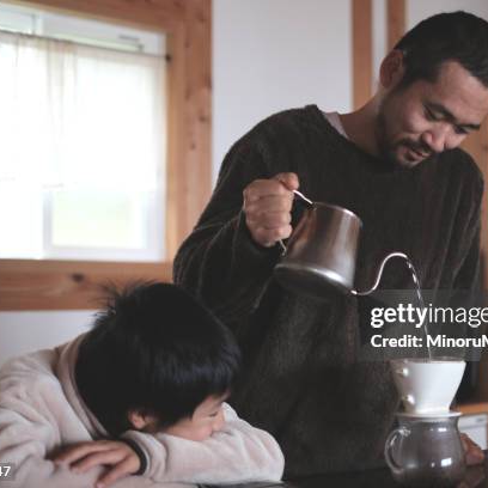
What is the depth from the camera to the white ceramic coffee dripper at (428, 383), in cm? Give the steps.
Edge pixels: (391, 366), (465, 366)
Actual span across the line of sight ~ 8.7 cm
Span in pixels = 465 - 391 = 74 px
Focal length ~ 850 px
Depth = focal length * actual span / span in pixels = 850 * 8.7 / 74 = 99.9 cm
